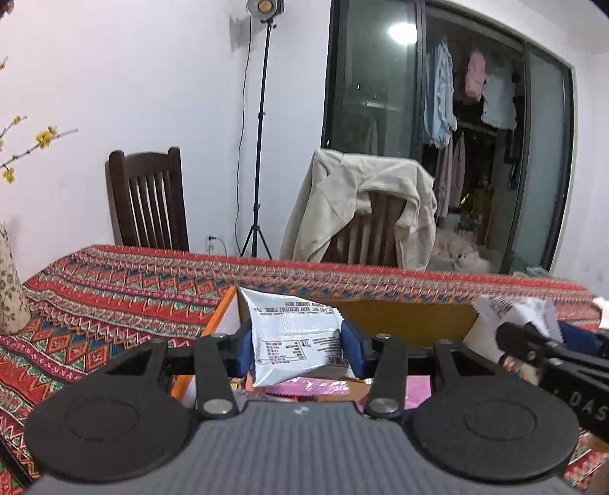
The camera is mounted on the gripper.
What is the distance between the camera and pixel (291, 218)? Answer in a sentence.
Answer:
In camera coordinates, pixel (291, 218) has a depth of 45.9 in.
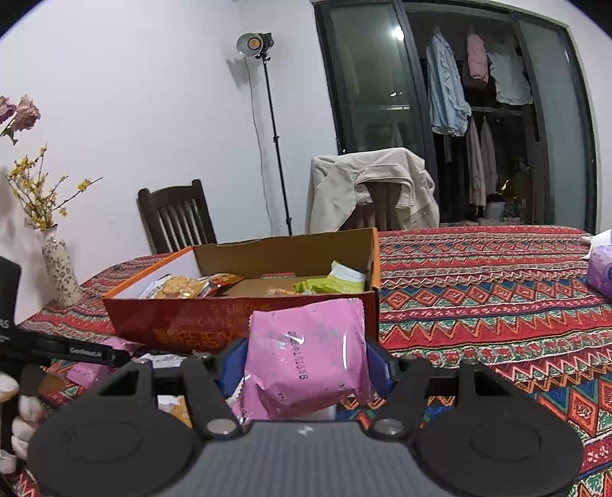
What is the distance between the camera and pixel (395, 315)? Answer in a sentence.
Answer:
In camera coordinates, pixel (395, 315) has a depth of 12.0 in.
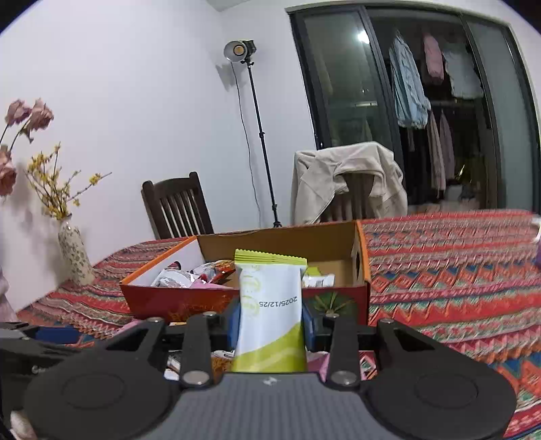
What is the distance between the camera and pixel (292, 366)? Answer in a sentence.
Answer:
In camera coordinates, pixel (292, 366) has a depth of 3.9 in.
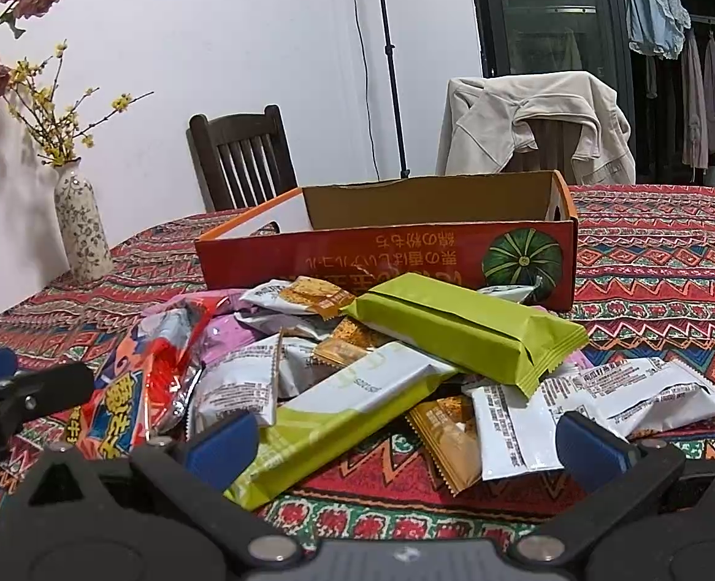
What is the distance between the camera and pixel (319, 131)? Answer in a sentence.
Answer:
In camera coordinates, pixel (319, 131) has a depth of 62.8 in.
